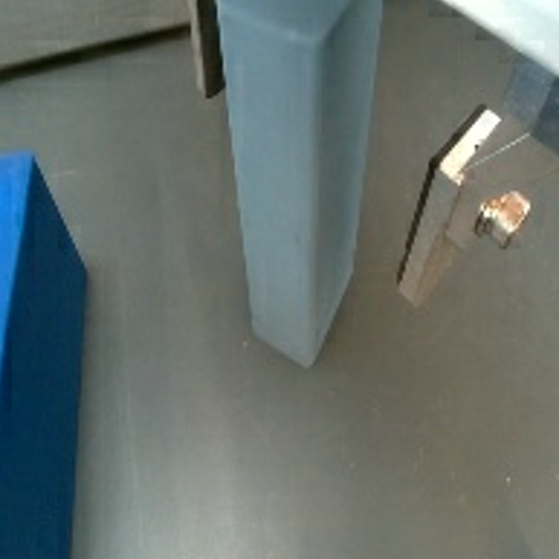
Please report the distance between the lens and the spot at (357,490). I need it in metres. Around 0.148 m.
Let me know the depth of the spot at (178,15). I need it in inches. Around 10.2 in.
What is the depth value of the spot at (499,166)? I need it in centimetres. Around 9.3 cm.
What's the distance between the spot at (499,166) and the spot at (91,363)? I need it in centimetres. Around 14.6 cm.
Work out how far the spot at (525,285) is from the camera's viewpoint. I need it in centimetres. Around 18.0 cm.
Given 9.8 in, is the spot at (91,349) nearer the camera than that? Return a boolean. True
